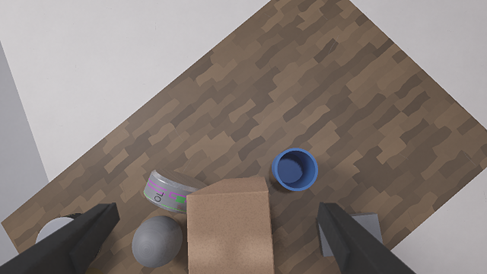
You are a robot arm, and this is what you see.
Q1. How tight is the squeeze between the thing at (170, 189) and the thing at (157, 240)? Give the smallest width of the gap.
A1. About 2.7 cm.

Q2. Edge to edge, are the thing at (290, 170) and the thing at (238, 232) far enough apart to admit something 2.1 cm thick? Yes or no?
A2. No.

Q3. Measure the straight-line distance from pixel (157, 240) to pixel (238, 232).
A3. About 17.1 cm.

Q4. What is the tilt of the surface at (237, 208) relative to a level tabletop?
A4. About 0°.

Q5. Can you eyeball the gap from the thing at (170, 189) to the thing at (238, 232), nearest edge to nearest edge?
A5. About 1.5 cm.

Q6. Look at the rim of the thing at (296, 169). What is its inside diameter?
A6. About 4.6 cm.

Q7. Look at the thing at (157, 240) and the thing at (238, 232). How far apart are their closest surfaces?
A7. About 6.1 cm.

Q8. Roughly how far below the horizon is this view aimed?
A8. About 82°.

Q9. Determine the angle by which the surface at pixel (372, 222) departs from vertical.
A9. About 90°.

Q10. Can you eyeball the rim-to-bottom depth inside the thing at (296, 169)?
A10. About 7.1 cm.

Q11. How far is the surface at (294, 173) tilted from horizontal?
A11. About 0°.

